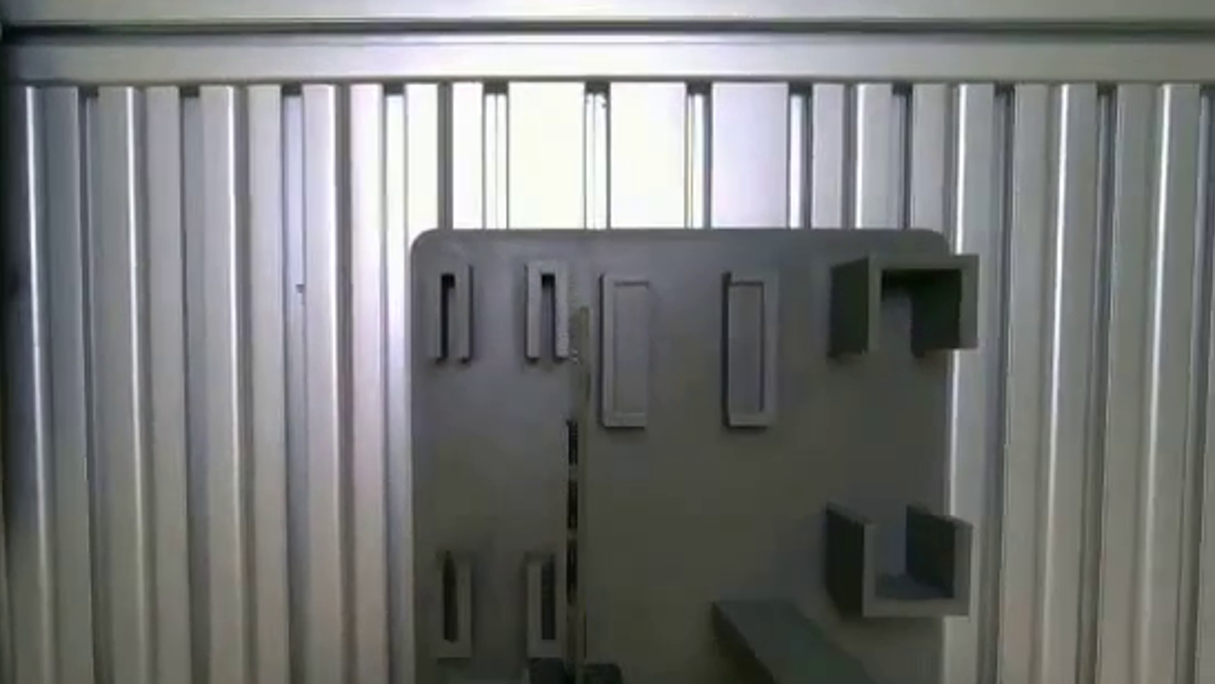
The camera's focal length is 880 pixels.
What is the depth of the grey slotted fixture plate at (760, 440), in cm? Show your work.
Physical span: about 20.5 cm
Edge pixels: (416, 499), (942, 499)
Apparent span = 942 - 416 = 526 px
Distance = focal length * physical span / apparent span = 880 * 20.5 / 526 = 34.3 cm
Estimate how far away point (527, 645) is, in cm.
34.1
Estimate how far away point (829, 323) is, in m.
0.334
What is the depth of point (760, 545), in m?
0.339
